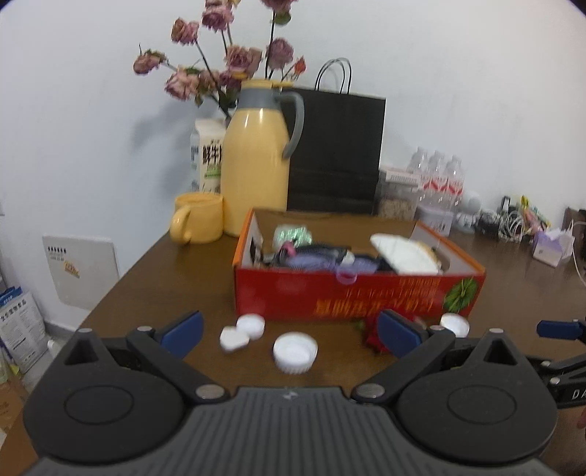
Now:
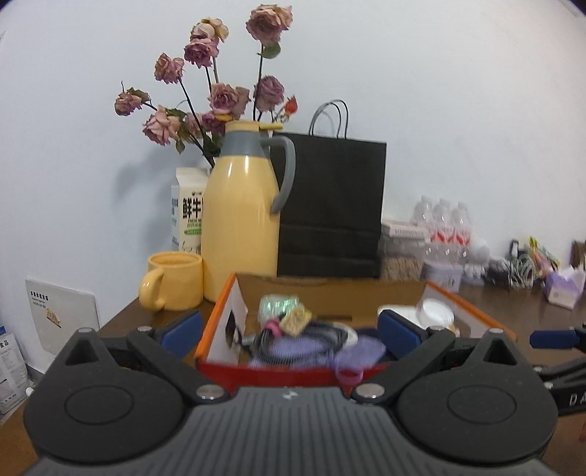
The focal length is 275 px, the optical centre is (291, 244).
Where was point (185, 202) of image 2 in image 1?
[204, 149]
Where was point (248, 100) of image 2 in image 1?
[261, 59]
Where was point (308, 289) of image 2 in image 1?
[314, 222]
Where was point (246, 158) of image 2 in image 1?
[261, 111]
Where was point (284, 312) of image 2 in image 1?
[295, 238]
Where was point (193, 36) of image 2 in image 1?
[208, 3]
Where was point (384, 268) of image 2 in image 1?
[380, 209]
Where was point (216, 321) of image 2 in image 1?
[244, 242]
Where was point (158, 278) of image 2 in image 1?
[186, 214]
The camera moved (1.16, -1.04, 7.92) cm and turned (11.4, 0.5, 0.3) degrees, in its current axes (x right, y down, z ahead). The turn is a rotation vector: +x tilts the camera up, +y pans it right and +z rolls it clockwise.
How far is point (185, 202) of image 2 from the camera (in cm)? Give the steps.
Match in image 1: (204, 149)
Lens distortion: too large to triangulate
Depth: about 49.7 cm
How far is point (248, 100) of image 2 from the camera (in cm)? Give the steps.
Match in image 1: (261, 59)
Lens distortion: too large to triangulate
Depth: about 46.9 cm
